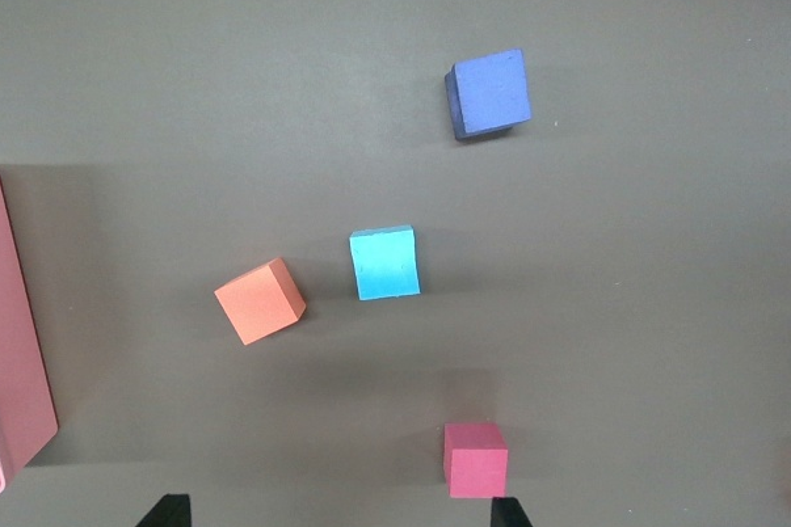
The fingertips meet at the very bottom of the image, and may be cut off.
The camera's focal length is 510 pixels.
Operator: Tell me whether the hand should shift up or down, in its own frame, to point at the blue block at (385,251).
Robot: up
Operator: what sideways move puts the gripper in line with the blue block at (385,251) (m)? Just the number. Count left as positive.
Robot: -0.019
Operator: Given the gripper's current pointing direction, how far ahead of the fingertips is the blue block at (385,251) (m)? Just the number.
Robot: 0.317
